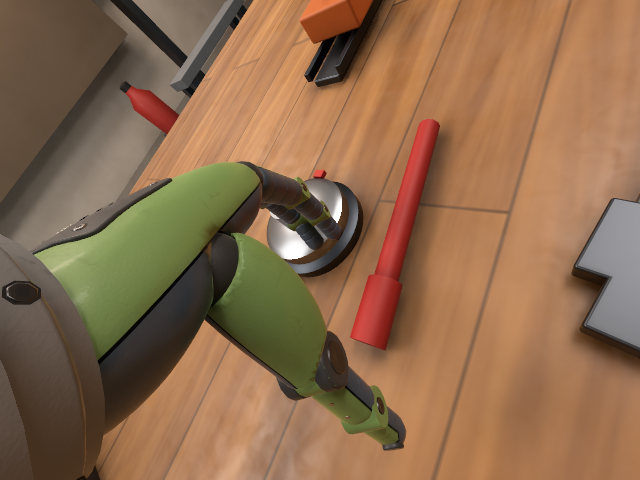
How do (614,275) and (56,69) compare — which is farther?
(56,69)

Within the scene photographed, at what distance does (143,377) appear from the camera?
55 mm

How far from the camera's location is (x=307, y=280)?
289mm

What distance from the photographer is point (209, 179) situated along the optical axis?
9.4 centimetres

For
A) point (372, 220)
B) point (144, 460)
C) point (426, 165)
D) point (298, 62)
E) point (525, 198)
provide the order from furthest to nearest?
point (298, 62)
point (144, 460)
point (372, 220)
point (426, 165)
point (525, 198)

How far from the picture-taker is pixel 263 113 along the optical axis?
51.0 cm

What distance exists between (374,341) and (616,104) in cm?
24.2

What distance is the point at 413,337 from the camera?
0.211 meters

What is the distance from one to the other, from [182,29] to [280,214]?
461.0 centimetres

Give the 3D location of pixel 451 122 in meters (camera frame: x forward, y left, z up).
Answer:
(0.276, -0.128, 0.114)

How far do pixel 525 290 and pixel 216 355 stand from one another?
29.5 cm

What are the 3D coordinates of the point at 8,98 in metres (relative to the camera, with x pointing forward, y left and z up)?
(2.507, 2.747, 1.248)

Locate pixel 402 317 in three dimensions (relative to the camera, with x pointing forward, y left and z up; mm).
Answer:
(221, -64, -60)

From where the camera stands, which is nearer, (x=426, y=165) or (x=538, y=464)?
(x=538, y=464)

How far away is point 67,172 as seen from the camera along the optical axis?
3010 mm

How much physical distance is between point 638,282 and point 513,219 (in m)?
0.075

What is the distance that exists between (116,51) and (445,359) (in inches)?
170.75

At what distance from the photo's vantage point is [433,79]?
314mm

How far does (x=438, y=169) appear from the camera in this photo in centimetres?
26.1

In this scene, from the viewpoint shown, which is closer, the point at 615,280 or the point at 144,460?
the point at 615,280

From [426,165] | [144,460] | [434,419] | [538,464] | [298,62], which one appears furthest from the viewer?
[298,62]

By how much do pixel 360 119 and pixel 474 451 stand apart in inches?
13.14

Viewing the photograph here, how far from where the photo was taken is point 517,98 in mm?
248
